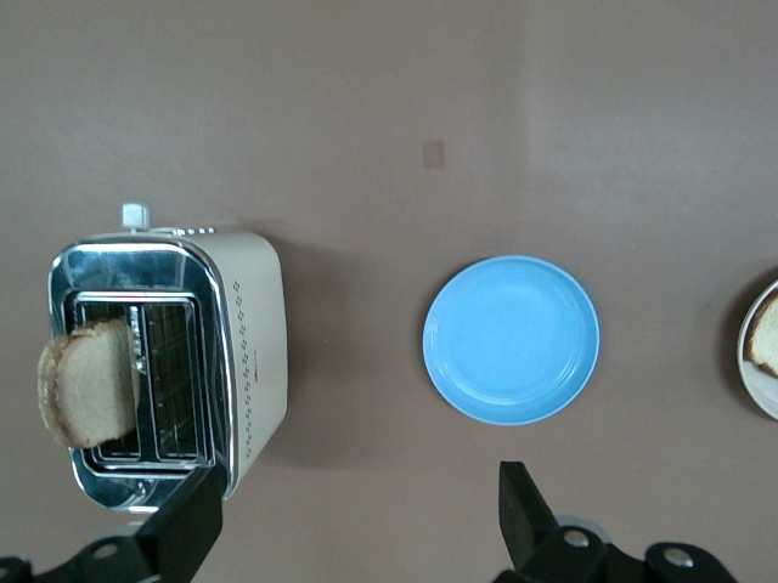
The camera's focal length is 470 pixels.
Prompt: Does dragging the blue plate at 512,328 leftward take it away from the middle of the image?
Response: no

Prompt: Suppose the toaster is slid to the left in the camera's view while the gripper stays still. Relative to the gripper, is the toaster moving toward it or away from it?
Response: away from it

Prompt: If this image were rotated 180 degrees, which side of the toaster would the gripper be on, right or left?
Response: left

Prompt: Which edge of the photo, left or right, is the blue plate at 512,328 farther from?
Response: left

